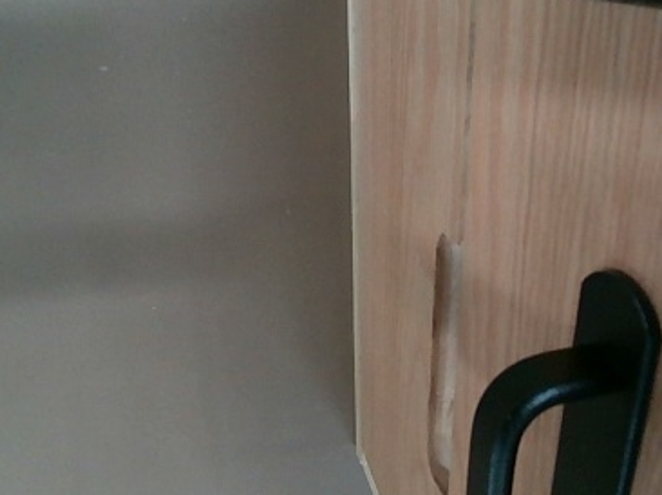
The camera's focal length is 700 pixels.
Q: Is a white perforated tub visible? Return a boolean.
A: false
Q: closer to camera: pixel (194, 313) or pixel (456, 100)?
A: Closer: pixel (456, 100)
